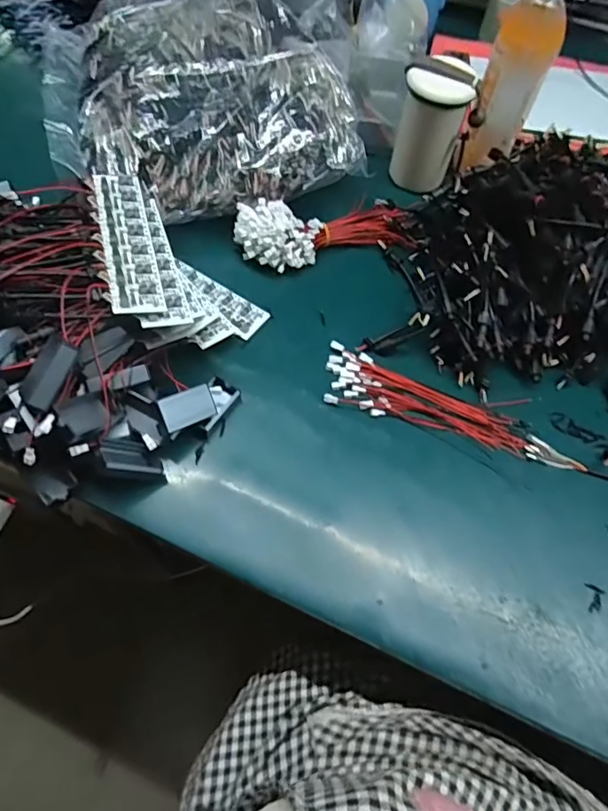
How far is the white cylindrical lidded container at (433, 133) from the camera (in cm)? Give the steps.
Edge pixels: (445, 55), (421, 194)
Physical size ≈ 15.8 cm
Apparent size = sqrt((445 - 421)^2 + (194 - 55)^2) = 141 px
Focal length ≈ 500 px
Depth = focal length * physical size / apparent size = 500 * 15.8 / 141 = 56.0 cm
